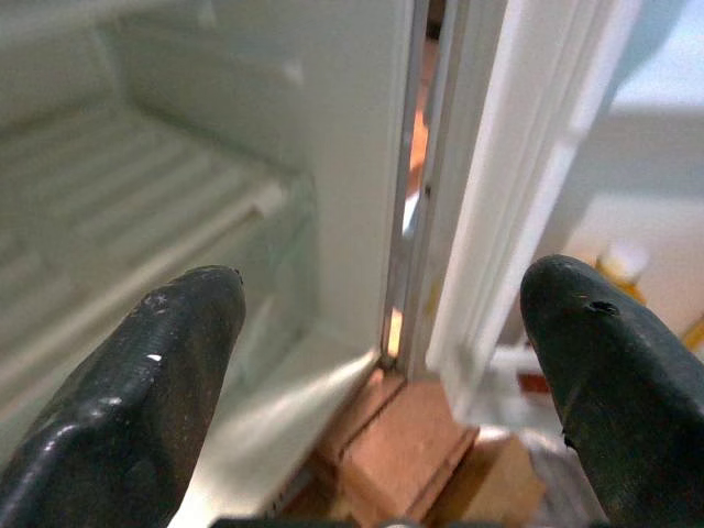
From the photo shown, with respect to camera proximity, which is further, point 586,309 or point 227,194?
point 227,194

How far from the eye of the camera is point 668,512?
2.40 inches

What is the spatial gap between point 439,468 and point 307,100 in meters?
0.417

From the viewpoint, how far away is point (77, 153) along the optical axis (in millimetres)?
391

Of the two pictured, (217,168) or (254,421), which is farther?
(254,421)

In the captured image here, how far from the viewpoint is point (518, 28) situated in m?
0.221

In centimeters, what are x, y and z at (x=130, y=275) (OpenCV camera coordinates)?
(-15.4, 0.7, 30.0)

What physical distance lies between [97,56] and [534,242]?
45.4 centimetres

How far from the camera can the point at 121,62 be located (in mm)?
439

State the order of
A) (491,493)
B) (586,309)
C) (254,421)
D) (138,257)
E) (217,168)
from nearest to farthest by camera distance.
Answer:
(586,309) → (138,257) → (217,168) → (254,421) → (491,493)

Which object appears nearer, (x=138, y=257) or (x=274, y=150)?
(x=138, y=257)

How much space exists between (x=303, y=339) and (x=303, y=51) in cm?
32.4

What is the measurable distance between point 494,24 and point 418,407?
42.9 centimetres

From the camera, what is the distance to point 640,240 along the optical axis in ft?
1.057

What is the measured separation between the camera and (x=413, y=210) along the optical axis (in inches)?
14.32

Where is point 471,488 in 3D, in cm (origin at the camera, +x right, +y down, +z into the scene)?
(15.4, 30.1, 59.5)

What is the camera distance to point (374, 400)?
542mm

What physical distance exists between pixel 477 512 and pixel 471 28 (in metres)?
0.577

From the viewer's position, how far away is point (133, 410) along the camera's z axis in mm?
57

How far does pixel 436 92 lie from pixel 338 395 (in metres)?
0.337

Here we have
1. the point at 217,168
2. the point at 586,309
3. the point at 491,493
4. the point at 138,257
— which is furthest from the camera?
the point at 491,493

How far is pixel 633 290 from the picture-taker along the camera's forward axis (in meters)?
0.324

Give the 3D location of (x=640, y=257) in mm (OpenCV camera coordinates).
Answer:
(201, -5, 311)
